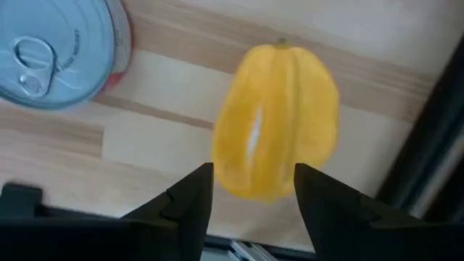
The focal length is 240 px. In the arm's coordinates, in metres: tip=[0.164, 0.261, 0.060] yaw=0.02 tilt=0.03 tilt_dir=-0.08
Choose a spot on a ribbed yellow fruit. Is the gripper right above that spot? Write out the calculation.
Ribbed yellow fruit: at (276, 126)
Going straight down, the gripper lands at: (251, 156)
Gap right in the image ≈ 0.012 m
Gap up in the image ≈ 0.017 m
Image right, in the arm's axes = (cos(yaw), sin(yaw)) = (cos(0.02), sin(0.02)) = (1.000, 0.020)
Image up, in the arm's axes = (-sin(yaw), cos(yaw)) = (-0.020, 1.000)
Move = gap right × image right + gap up × image up = 0.012 × (1.000, 0.020) + 0.017 × (-0.020, 1.000) = (0.012, 0.017) m
Goal = tip + move = (0.164, 0.261) + (0.012, 0.017) = (0.176, 0.278) m
Distance to move = √(0.012² + 0.017²) = 0.021 m
Lined up (within 0.02 m)? 0.021 ≥ 0.02, so no
